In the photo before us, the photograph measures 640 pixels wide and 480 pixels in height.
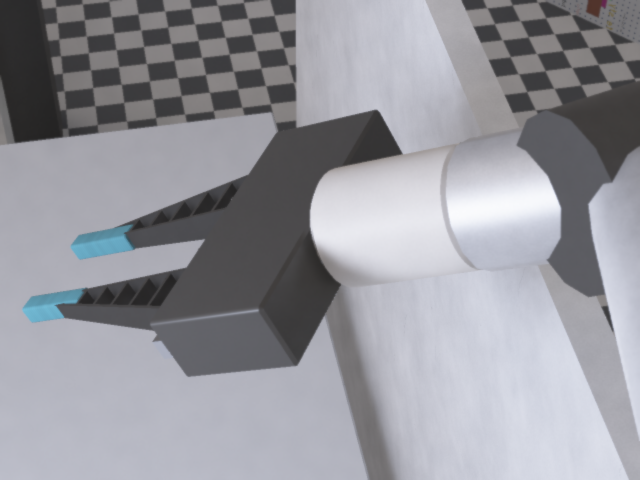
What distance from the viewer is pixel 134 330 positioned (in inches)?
43.33

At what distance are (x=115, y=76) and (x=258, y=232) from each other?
5.923 ft

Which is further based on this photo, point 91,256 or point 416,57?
point 416,57

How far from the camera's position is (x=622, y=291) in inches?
14.45

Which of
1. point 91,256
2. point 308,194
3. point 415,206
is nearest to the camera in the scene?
point 415,206

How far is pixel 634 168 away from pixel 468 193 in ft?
0.255

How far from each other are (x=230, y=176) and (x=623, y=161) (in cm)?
83.1

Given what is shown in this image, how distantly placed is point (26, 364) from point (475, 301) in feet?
1.602

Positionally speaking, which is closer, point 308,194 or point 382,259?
point 382,259

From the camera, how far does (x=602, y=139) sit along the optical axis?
42.4cm

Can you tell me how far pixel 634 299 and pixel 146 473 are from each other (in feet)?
2.310

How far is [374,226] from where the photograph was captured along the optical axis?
500 millimetres

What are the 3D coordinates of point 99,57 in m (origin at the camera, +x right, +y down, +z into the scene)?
(-0.392, -0.324, 2.324)

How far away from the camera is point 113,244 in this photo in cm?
63.2

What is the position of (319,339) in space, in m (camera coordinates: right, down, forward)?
(0.000, 0.083, 1.096)

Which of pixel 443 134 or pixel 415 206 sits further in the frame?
pixel 443 134

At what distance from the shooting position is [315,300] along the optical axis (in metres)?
0.517

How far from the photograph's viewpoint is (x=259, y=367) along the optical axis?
0.511 meters

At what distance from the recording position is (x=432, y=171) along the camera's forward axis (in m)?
0.489

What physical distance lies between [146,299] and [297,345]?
0.315 ft

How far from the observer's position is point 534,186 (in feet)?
1.508

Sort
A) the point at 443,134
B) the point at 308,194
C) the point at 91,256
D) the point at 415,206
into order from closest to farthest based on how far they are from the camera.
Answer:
the point at 415,206
the point at 308,194
the point at 91,256
the point at 443,134

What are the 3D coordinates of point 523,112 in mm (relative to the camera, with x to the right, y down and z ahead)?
(347, -218, 2233)
